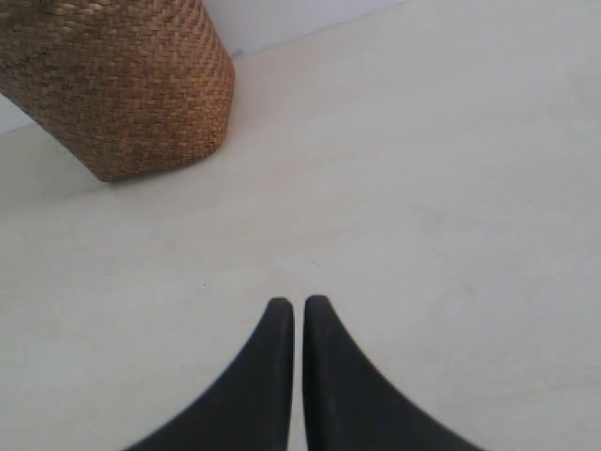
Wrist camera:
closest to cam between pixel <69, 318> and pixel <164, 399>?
From the camera's viewpoint, the closer of pixel <69, 318> and pixel <164, 399> is pixel <164, 399>.
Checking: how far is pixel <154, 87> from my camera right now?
Measured from the camera, pixel <154, 87> is 16.8 inches away.
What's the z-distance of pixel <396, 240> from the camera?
Looking through the camera, pixel <396, 240> is about 13.9 inches away.
